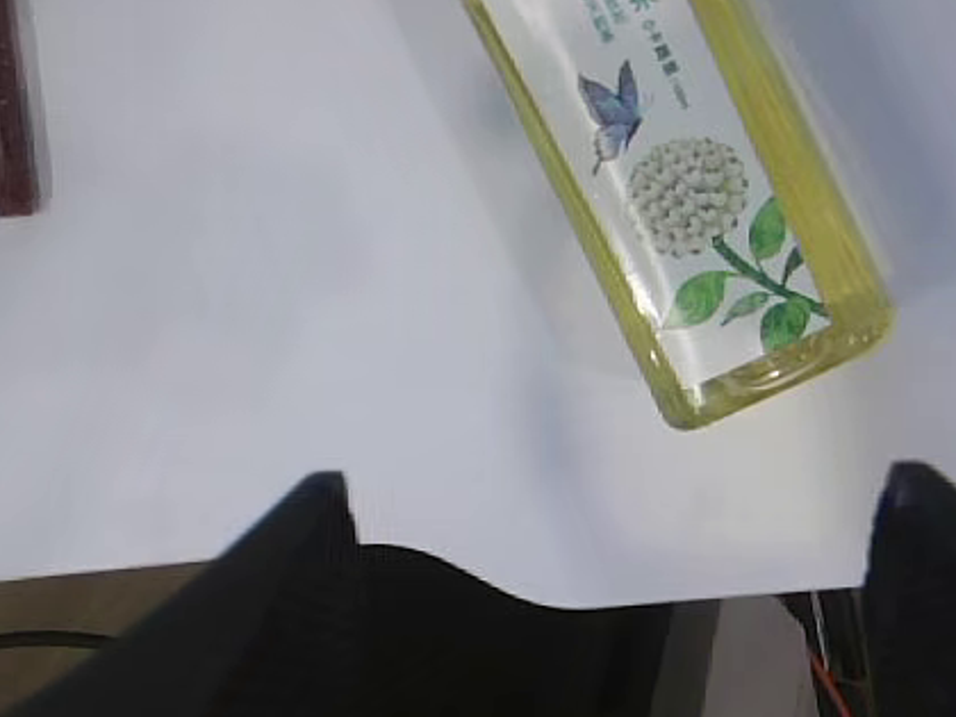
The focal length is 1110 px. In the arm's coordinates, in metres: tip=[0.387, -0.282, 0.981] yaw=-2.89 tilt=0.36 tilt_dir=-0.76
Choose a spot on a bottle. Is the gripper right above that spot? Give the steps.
Bottle: pixel (661, 137)
Spot straight below the gripper: (711, 310)
Gap right in the picture: about -0.011 m
Gap up in the picture: about 0.038 m
Picture right, in the arm's axes = (cos(yaw), sin(yaw)) = (cos(-2.89), sin(-2.89)) = (-0.969, -0.249)
Picture up, in the arm's axes = (-sin(yaw), cos(yaw)) = (0.249, -0.969)
Move = gap right * picture right + gap up * picture up = -0.011 * (-0.969, -0.249) + 0.038 * (0.249, -0.969) = (0.020, -0.034) m
New position = tip + move = (0.387, -0.282) + (0.020, -0.034) = (0.407, -0.316) m
Distance to move = sqrt(0.020^2 + (-0.034)^2) = 0.039 m
Lined up (within 0.02 m)? 0.039 >= 0.02, so no
